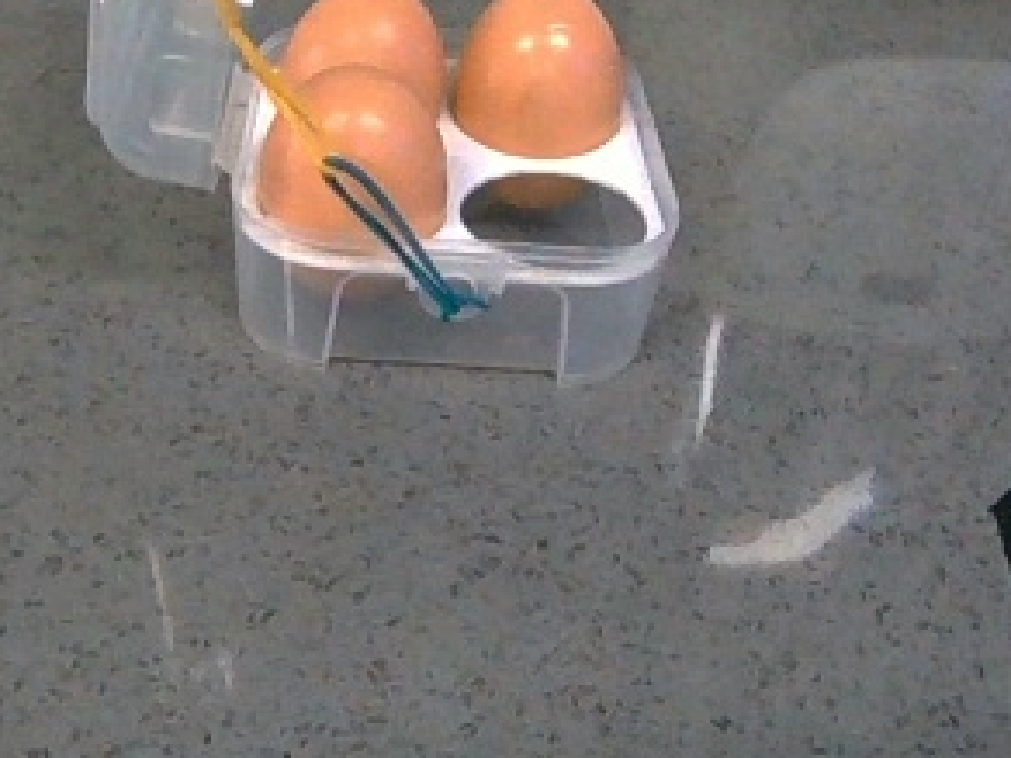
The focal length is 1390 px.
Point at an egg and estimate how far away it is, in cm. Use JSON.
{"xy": [372, 22], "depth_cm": 32.9}
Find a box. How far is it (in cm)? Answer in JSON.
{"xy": [566, 275], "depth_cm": 29.1}
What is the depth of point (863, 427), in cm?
30.3
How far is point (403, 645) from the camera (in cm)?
24.8
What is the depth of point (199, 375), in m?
0.307
